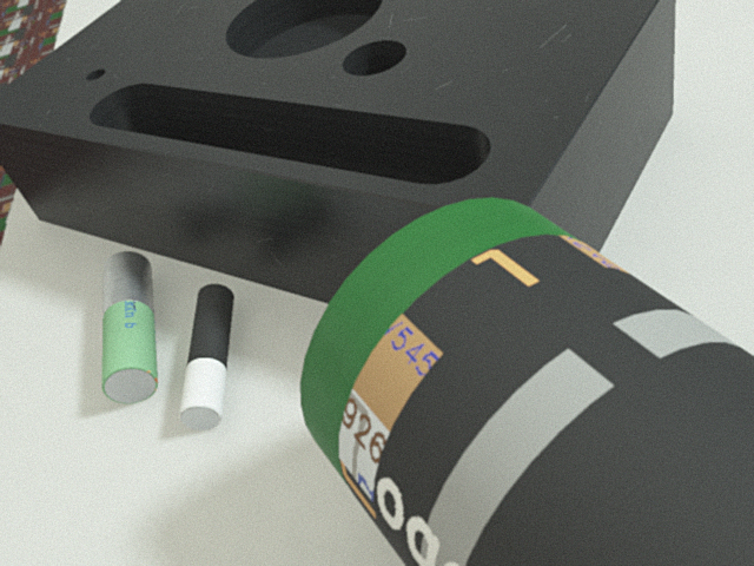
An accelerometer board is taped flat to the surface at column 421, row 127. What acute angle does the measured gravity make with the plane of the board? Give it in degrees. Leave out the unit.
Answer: 0
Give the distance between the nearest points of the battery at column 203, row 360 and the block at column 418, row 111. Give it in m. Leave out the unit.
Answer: 0.009
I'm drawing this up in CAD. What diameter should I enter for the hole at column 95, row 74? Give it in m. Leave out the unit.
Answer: 0.007
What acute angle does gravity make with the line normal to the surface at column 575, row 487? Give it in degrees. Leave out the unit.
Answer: 21
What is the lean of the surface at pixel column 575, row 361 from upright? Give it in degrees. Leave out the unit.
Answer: 89
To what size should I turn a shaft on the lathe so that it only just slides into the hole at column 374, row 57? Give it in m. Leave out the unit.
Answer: 0.019
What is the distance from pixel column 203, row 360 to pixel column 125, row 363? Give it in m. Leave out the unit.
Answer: 0.020
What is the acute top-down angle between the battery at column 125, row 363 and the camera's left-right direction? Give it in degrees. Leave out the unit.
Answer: 76
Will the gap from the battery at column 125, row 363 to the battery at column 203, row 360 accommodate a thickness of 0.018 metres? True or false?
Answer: false
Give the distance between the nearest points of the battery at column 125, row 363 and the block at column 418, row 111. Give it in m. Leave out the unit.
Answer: 0.008
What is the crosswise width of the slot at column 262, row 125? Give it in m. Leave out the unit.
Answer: 0.023
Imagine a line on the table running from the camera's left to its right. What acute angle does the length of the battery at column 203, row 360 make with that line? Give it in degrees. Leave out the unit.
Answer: 87
